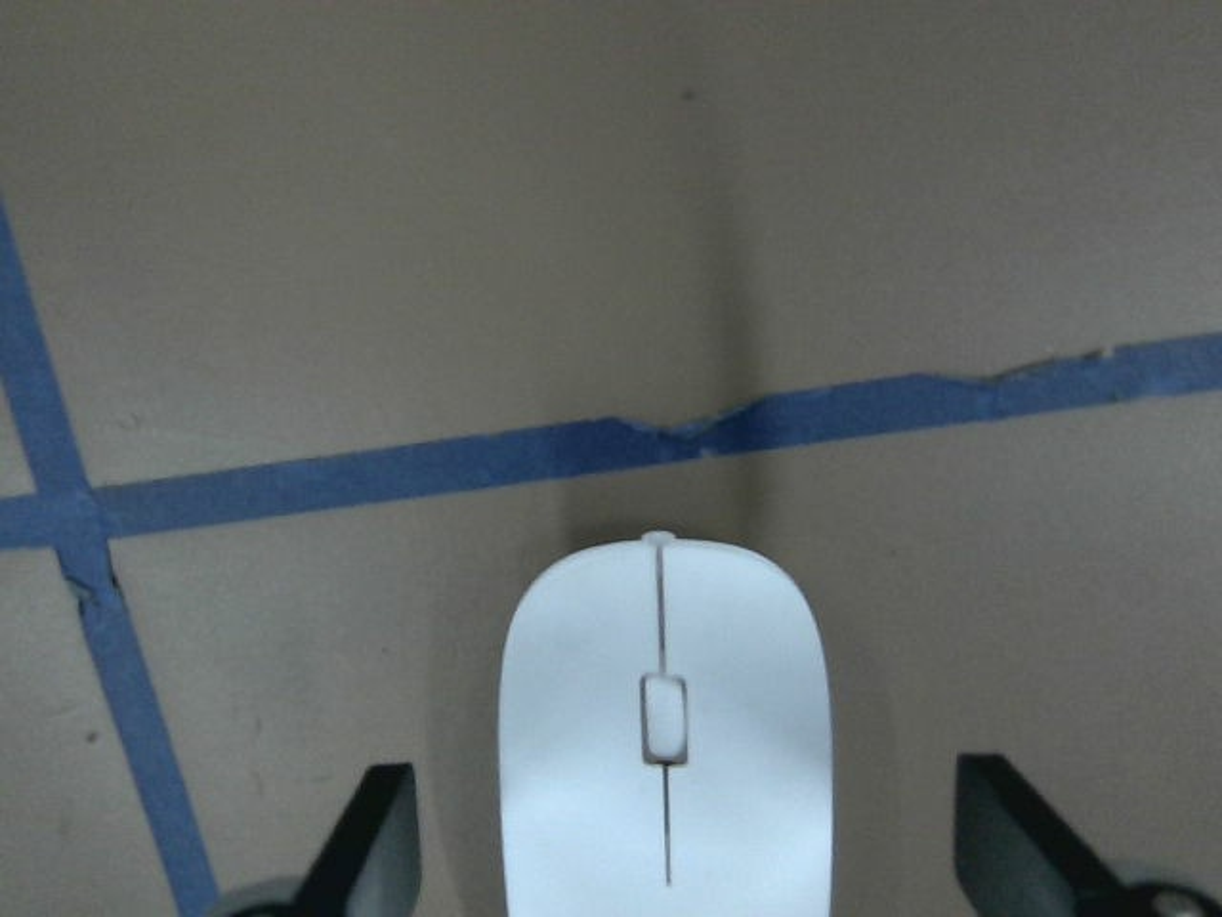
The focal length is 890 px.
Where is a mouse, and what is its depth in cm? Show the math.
Pixel: (663, 717)
Edge pixels: (499, 724), (831, 724)
Span in the image = 831 - 499 = 332 px
Real span: about 5.6 cm
Distance from the camera = focal length * real span / span in the image = 890 * 5.6 / 332 = 15.0 cm
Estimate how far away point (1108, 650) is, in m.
0.17
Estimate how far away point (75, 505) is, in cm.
16.3
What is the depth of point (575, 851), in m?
0.15
